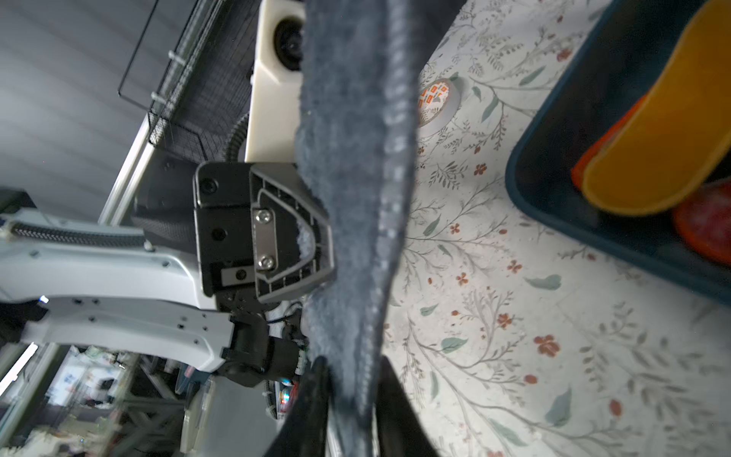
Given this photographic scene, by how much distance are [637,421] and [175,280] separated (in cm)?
35.5

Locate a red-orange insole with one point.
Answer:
[703, 221]

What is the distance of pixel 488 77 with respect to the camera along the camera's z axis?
14.70 inches

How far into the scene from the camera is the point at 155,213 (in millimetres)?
174

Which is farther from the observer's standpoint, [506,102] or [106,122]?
[106,122]

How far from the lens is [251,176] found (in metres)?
0.121

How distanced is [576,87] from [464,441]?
0.994 ft

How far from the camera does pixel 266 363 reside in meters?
0.406

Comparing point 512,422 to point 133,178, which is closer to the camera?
point 512,422

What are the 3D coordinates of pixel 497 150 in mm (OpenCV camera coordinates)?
(177, -85, 315)

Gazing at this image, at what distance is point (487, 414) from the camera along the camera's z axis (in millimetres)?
221

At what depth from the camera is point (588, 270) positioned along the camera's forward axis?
8.12 inches

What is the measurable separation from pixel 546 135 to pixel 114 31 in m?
0.652

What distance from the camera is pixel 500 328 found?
0.239m

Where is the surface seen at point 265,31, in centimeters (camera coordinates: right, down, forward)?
(-4.1, -8.2, 11.7)

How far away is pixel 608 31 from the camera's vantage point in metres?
0.210

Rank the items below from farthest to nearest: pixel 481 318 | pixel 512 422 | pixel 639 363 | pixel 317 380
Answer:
pixel 481 318
pixel 512 422
pixel 639 363
pixel 317 380

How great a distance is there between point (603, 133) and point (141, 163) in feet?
2.279
